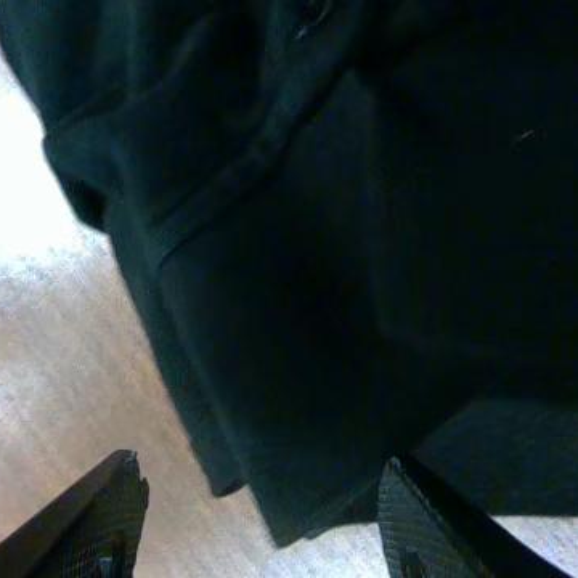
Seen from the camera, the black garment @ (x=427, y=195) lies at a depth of 3.3 in.
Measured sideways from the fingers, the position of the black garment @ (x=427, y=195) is 1.1 in right.
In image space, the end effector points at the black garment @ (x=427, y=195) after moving up.
